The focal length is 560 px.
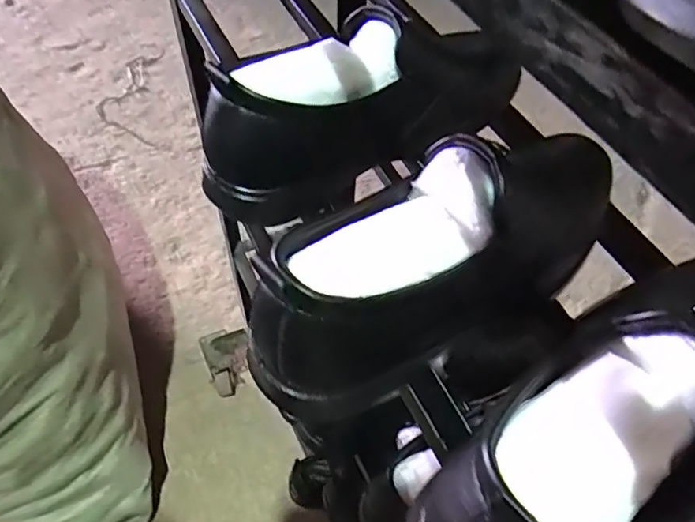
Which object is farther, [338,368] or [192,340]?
[192,340]

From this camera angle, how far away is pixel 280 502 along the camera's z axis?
43.73 inches

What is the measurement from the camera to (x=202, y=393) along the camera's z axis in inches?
50.17

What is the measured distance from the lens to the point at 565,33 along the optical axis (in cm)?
13.2

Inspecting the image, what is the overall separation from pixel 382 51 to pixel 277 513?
37.85 inches

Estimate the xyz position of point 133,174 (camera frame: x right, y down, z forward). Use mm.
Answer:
(-639, -259, 1708)

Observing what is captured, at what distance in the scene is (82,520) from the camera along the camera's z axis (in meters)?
0.989

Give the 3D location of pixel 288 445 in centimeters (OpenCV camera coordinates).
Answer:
(-12.5, 39.1, 119.0)

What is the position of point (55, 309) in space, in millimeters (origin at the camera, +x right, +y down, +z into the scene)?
(-407, 68, 795)

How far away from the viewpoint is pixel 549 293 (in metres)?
0.362

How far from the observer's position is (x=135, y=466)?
102.8 cm

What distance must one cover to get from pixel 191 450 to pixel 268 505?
20.9 cm

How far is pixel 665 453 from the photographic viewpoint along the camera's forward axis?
9.04 inches

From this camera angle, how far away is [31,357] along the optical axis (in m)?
0.771

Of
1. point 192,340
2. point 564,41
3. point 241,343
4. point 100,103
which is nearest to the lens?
point 564,41

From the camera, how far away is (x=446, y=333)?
31.4cm

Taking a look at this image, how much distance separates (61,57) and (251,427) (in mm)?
1681

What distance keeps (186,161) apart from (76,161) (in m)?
0.321

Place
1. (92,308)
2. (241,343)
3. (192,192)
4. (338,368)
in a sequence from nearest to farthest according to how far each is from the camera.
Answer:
(338,368) < (92,308) < (241,343) < (192,192)

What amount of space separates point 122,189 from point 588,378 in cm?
165.2

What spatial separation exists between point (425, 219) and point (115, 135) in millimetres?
1732

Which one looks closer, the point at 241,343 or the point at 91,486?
the point at 91,486

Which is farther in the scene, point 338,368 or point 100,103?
point 100,103
